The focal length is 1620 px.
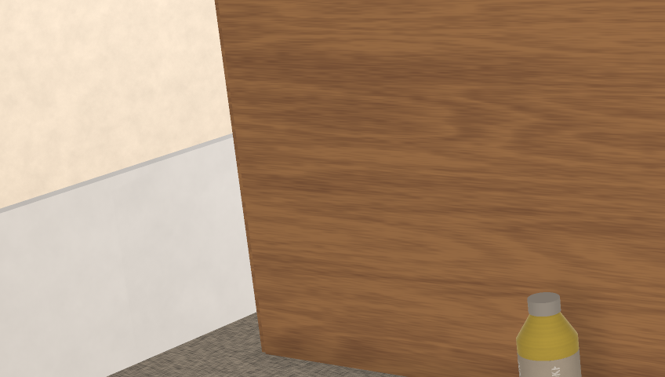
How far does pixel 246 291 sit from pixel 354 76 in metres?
0.732

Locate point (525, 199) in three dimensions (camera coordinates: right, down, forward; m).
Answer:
(0.182, 0.010, 1.538)

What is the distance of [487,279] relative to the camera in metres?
1.591

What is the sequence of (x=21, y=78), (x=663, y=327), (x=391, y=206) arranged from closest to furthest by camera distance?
(x=663, y=327) < (x=391, y=206) < (x=21, y=78)

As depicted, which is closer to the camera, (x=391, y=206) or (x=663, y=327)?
(x=663, y=327)

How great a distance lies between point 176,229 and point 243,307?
0.568ft

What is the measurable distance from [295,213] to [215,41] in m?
3.223

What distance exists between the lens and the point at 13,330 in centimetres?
201.6

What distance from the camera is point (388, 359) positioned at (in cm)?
169.6

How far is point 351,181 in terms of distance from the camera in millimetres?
1659

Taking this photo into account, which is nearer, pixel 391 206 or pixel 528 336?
pixel 528 336

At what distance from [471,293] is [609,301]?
0.501ft

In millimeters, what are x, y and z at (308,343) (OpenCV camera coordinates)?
(-26, 168, 1758)

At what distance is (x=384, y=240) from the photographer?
5.429 feet

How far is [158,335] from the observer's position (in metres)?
2.183

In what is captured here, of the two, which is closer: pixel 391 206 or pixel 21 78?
pixel 391 206

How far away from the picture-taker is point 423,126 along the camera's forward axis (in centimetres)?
158.6

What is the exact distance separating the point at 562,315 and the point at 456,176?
0.177 meters

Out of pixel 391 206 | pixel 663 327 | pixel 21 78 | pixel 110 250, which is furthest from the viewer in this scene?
pixel 21 78

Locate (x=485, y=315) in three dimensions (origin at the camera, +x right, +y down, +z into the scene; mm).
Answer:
(151, 125, 1605)

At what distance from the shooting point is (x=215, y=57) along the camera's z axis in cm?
489.8

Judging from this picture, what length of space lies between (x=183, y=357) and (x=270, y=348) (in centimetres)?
10.3

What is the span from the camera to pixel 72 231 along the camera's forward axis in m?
2.065
